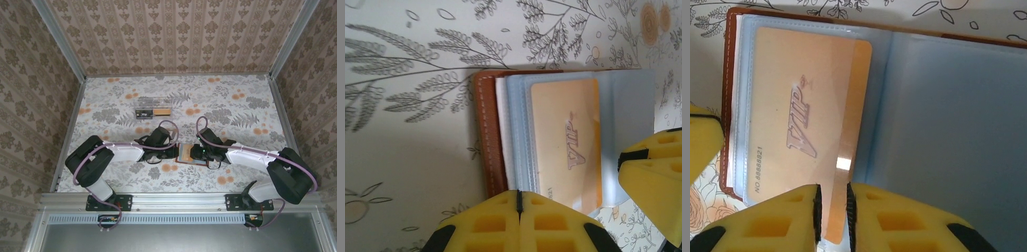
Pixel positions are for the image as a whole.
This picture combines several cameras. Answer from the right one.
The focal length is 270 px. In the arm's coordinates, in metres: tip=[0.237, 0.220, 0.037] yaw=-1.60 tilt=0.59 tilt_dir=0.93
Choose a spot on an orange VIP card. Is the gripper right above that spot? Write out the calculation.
Orange VIP card: pixel (802, 102)
Where the gripper would land: (849, 181)
Offset right in the picture ≈ -0.021 m
Offset up in the picture ≈ 0.031 m
Picture right, in the arm's axes = (cos(yaw), sin(yaw)) = (cos(-1.60), sin(-1.60)) = (-0.029, -1.000)
Picture up, in the arm's axes = (-sin(yaw), cos(yaw)) = (1.000, -0.029)
Move = offset right × picture right + offset up × picture up = -0.021 × (-0.029, -1.000) + 0.031 × (1.000, -0.029) = (0.032, 0.020) m
New position = tip + move = (0.237, 0.220) + (0.032, 0.020) = (0.269, 0.240) m
Length of the move = √(0.032² + 0.020²) = 0.038 m
Lined up (within 0.02 m)? 0.038 ≥ 0.02, so no
